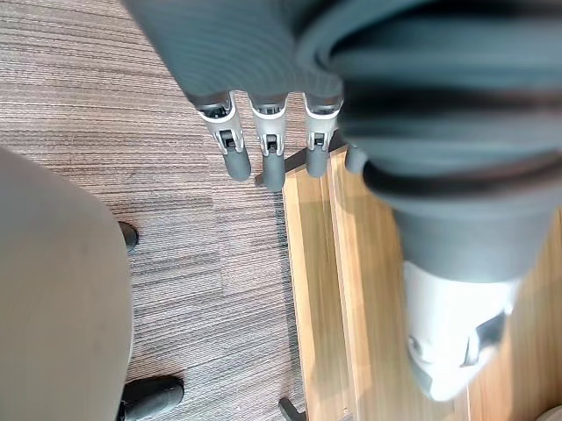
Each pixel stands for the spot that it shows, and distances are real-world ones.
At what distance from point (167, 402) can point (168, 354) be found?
0.272 ft

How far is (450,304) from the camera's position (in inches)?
2.60

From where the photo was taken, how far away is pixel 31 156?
1.399 feet

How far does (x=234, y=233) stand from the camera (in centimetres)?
56.8

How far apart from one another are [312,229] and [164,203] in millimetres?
292

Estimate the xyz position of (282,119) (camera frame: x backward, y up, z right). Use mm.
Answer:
(-124, 47, -3)

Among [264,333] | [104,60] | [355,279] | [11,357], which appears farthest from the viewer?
[264,333]

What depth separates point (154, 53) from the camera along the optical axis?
19.84 inches

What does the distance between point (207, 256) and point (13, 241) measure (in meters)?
0.447

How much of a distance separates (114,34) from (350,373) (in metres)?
0.682

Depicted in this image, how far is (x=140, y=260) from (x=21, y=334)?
1.419 feet

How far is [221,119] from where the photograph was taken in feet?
0.398

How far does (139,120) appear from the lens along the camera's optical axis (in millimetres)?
493

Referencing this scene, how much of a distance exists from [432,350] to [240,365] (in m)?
0.590

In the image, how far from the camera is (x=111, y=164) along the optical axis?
47.3cm

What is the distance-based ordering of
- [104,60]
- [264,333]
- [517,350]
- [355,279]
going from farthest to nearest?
[264,333], [104,60], [355,279], [517,350]

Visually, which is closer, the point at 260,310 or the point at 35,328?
the point at 35,328

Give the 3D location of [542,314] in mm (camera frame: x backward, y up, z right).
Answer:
(-259, -95, 251)

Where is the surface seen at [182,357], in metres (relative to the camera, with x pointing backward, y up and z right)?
(-0.523, -0.275, -0.210)

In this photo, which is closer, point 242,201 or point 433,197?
point 433,197

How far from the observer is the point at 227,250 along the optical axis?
0.561m

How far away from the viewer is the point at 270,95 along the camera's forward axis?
3.32 inches

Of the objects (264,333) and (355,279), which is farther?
(264,333)
